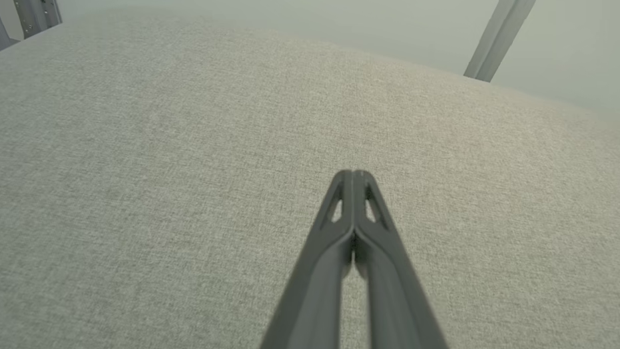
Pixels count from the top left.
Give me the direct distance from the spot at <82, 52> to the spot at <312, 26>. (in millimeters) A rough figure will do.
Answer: About 506 mm
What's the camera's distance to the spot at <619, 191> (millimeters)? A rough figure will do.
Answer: About 270 mm
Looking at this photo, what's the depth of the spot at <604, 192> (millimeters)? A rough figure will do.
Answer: About 264 mm
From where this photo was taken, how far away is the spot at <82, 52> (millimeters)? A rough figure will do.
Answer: About 313 mm
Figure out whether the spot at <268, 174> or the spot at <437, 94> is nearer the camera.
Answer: The spot at <268, 174>
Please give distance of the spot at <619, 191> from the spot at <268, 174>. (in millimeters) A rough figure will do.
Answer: About 320 mm
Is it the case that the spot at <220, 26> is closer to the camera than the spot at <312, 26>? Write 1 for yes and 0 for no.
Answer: 1
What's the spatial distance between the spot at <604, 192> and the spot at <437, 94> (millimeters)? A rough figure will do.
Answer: About 186 mm
